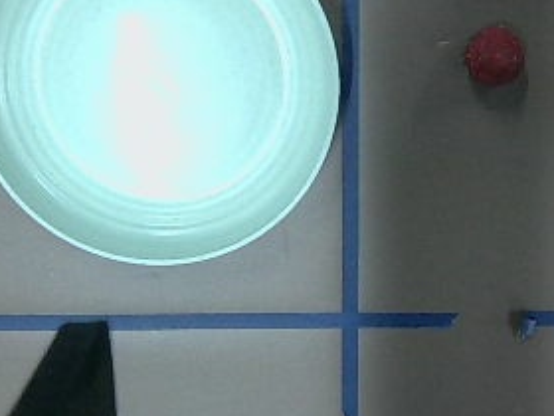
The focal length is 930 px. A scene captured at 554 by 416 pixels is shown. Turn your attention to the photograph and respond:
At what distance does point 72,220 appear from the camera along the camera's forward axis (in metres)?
0.520

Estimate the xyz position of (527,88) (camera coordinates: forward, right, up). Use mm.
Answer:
(497, 137, 65)

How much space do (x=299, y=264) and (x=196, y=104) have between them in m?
0.110

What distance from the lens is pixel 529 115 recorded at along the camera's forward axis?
0.502 m

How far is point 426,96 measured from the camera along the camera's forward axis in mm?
501

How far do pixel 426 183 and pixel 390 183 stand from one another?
0.79 inches

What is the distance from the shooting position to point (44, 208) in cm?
51.6

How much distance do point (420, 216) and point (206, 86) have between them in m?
0.141

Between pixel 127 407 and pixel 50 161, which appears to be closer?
pixel 50 161

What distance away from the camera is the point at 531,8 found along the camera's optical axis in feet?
1.586

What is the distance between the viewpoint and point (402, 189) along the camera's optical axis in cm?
51.9

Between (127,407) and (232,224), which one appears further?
(127,407)

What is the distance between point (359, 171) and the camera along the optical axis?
1.695ft

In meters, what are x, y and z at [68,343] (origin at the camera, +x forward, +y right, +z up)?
(0.137, -0.030, -0.019)

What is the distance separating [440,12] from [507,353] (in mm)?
205

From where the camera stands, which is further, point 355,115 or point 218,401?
point 218,401

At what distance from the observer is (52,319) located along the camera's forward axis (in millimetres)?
556

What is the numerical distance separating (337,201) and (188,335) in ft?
0.392

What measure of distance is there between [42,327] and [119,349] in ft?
0.153

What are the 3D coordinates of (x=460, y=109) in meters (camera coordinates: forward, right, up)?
(0.503, 0.101, 0.054)

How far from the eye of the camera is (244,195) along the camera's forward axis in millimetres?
515
